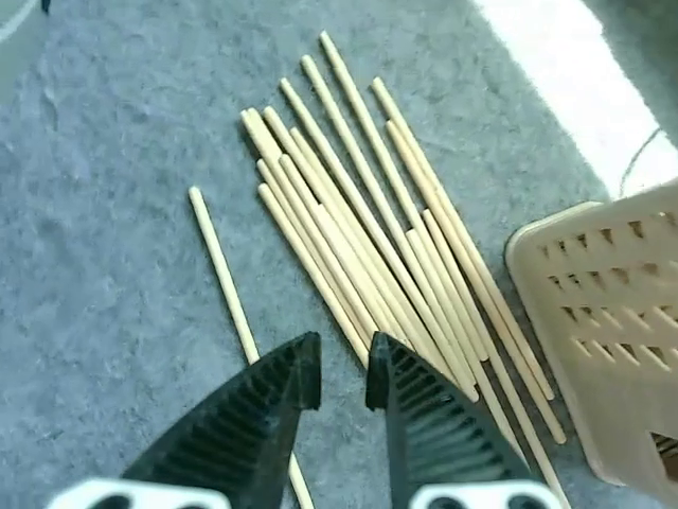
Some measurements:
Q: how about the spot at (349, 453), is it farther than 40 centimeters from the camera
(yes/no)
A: no
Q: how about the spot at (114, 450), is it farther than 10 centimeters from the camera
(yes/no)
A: yes
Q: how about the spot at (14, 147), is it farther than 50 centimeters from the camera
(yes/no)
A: no
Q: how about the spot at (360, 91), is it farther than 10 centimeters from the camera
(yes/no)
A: yes
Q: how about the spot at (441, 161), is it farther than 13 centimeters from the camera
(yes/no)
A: yes
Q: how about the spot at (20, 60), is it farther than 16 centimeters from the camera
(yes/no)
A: yes
